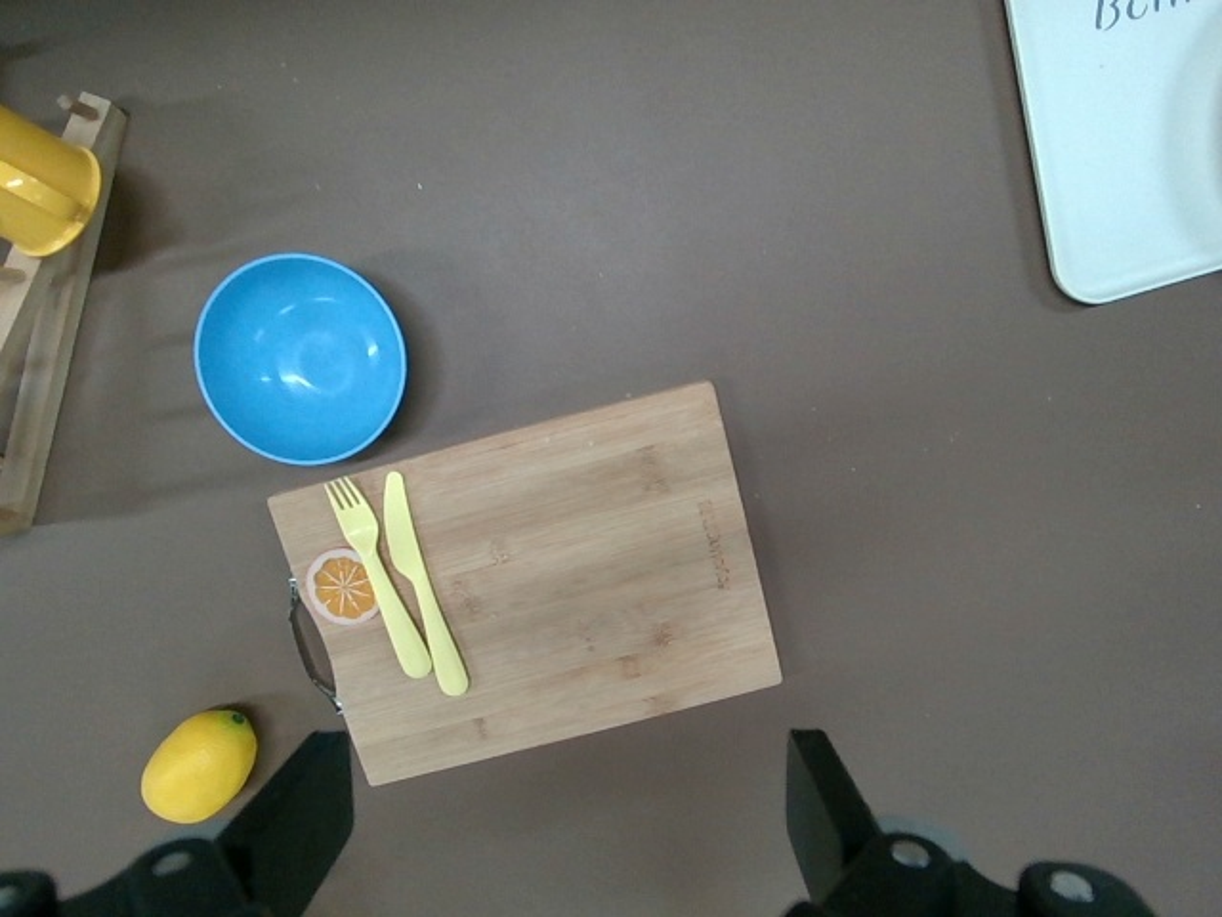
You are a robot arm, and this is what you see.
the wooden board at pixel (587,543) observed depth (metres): 0.535
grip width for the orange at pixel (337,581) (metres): 0.046
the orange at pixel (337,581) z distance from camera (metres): 0.532
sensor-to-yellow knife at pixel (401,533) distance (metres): 0.526
